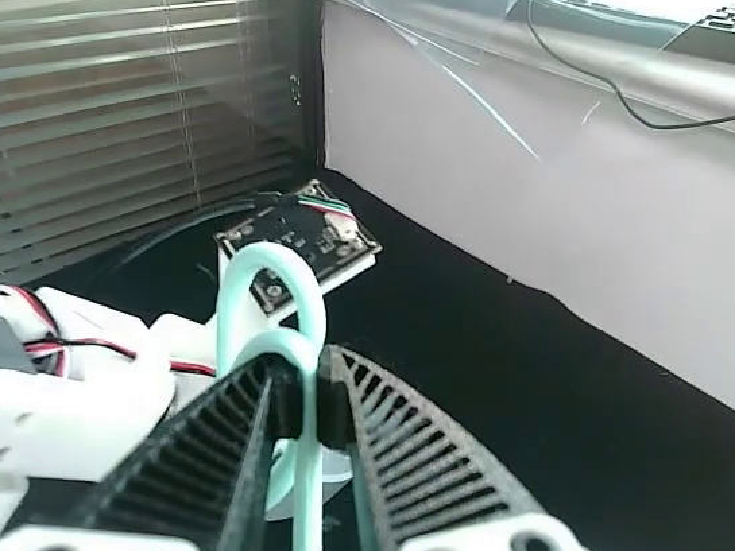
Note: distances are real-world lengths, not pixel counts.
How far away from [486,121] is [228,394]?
54.5 centimetres

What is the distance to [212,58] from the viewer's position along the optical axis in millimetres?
707

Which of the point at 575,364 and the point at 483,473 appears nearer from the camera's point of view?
the point at 483,473

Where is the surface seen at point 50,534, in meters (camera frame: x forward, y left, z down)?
(0.074, 0.038, 0.031)

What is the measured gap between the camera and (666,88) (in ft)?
1.489

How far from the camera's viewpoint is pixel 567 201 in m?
0.584

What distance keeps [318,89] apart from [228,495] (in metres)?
0.759

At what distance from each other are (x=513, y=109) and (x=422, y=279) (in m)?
0.219

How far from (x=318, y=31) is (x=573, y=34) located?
1.153 feet

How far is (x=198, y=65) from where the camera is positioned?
70.1 centimetres

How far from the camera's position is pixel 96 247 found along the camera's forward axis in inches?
28.44

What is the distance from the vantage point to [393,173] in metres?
0.764

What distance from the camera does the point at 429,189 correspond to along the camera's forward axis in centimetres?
72.6

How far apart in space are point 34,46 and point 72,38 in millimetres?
37

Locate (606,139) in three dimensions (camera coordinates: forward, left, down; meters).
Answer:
(0.522, -0.201, -0.115)

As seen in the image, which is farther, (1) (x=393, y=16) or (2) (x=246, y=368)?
(1) (x=393, y=16)

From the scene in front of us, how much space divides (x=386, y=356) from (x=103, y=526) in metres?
0.538

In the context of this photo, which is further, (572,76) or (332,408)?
(572,76)

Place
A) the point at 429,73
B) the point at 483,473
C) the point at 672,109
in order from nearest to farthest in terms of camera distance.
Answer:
the point at 483,473 → the point at 672,109 → the point at 429,73

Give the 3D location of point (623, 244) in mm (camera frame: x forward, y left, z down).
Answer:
(560, -229, -28)

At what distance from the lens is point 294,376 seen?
128mm

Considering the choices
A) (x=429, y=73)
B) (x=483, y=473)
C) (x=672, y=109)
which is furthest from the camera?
(x=429, y=73)

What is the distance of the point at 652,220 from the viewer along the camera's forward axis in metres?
0.526
